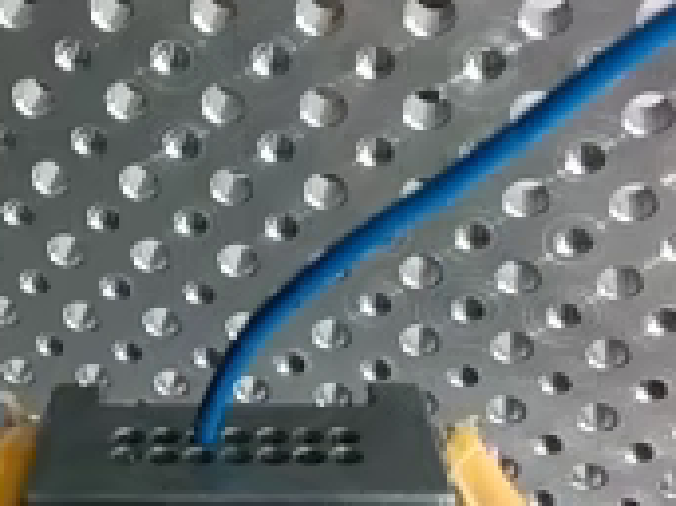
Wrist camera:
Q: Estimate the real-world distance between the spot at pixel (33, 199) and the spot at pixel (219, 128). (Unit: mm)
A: 48 mm
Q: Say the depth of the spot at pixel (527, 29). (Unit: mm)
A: 222 mm
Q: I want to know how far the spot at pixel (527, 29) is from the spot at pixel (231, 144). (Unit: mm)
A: 63 mm
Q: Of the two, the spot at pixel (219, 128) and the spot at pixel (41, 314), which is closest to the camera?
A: the spot at pixel (219, 128)
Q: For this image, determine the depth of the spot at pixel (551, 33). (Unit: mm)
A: 222 mm
